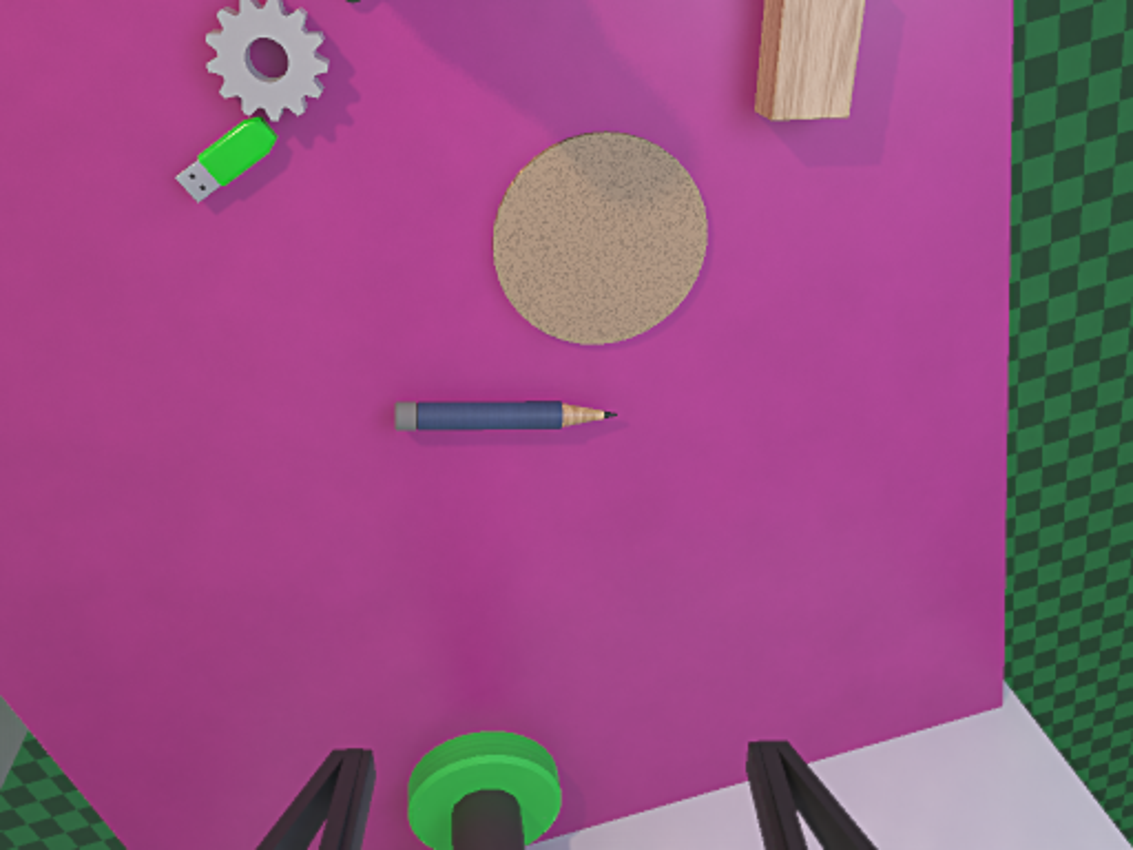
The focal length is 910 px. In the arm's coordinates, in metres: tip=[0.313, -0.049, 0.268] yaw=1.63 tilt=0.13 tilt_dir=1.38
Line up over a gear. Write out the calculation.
Gear: pixel (248, 76)
Spot straight below the gripper: (459, 181)
Gap right in the picture ≈ -0.074 m
Gap up in the picture ≈ 0.044 m
Picture right, in the arm's axes = (cos(yaw), sin(yaw)) = (cos(1.63), sin(1.63)) = (-0.059, 0.998)
Picture up, in the arm's axes = (-sin(yaw), cos(yaw)) = (-0.998, -0.059)
Move = gap right × picture right + gap up × picture up = -0.074 × (-0.059, 0.998) + 0.044 × (-0.998, -0.059) = (-0.040, -0.076) m
New position = tip + move = (0.313, -0.049) + (-0.040, -0.076) = (0.273, -0.125) m
Length of the move = √((-0.040)² + (-0.076)²) = 0.086 m
Already lined up (within 0.02 m)? 0.086 ≥ 0.02, so no
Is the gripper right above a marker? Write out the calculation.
Marker: pixel (490, 415)
Spot straight below the gripper: (459, 181)
Gap right in the picture ≈ 0.006 m
Gap up in the picture ≈ -0.103 m
Picture right, in the arm's axes = (cos(yaw), sin(yaw)) = (cos(1.63), sin(1.63)) = (-0.059, 0.998)
Picture up, in the arm's axes = (-sin(yaw), cos(yaw)) = (-0.998, -0.059)
Move = gap right × picture right + gap up × picture up = 0.006 × (-0.059, 0.998) + (-0.103) × (-0.998, -0.059) = (0.102, 0.012) m
New position = tip + move = (0.313, -0.049) + (0.102, 0.012) = (0.415, -0.037) m
Length of the move = √(0.102² + 0.012²) = 0.103 m
Lined up (within 0.02 m)? 0.103 ≥ 0.02, so no
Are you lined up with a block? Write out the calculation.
Block: pixel (808, 58)
Spot straight below the gripper: (459, 181)
Gap right in the picture ≈ 0.134 m
Gap up in the picture ≈ 0.046 m
Picture right, in the arm's axes = (cos(yaw), sin(yaw)) = (cos(1.63), sin(1.63)) = (-0.059, 0.998)
Picture up, in the arm's axes = (-sin(yaw), cos(yaw)) = (-0.998, -0.059)
Move = gap right × picture right + gap up × picture up = 0.134 × (-0.059, 0.998) + 0.046 × (-0.998, -0.059) = (-0.054, 0.131) m
New position = tip + move = (0.313, -0.049) + (-0.054, 0.131) = (0.259, 0.082) m
Length of the move = √((-0.054)² + 0.131²) = 0.142 m
Lined up (within 0.02 m)? 0.142 ≥ 0.02, so no
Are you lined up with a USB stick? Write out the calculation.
USB stick: pixel (229, 158)
Spot straight below the gripper: (459, 181)
Gap right in the picture ≈ -0.087 m
Gap up in the picture ≈ 0.015 m
Picture right, in the arm's axes = (cos(yaw), sin(yaw)) = (cos(1.63), sin(1.63)) = (-0.059, 0.998)
Picture up, in the arm's axes = (-sin(yaw), cos(yaw)) = (-0.998, -0.059)
Move = gap right × picture right + gap up × picture up = -0.087 × (-0.059, 0.998) + 0.015 × (-0.998, -0.059) = (-0.010, -0.088) m
New position = tip + move = (0.313, -0.049) + (-0.010, -0.088) = (0.303, -0.137) m
Length of the move = √((-0.010)² + (-0.088)²) = 0.089 m
Lined up (within 0.02 m)? 0.089 ≥ 0.02, so no
